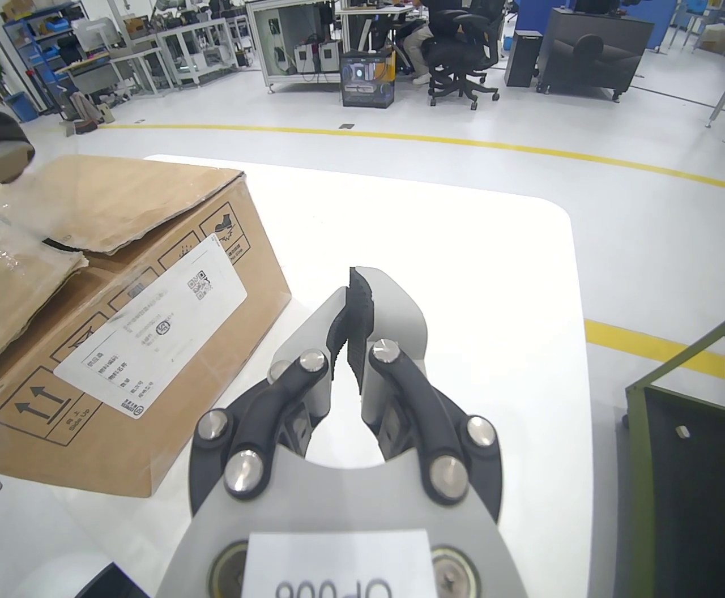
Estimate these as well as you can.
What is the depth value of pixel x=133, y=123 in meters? Close to 3.11 metres.
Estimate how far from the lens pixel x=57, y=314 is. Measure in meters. Close to 0.14 metres.
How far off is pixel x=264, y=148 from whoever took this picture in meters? About 2.17 metres from the camera.
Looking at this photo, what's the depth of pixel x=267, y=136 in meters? It's 2.33 metres away.
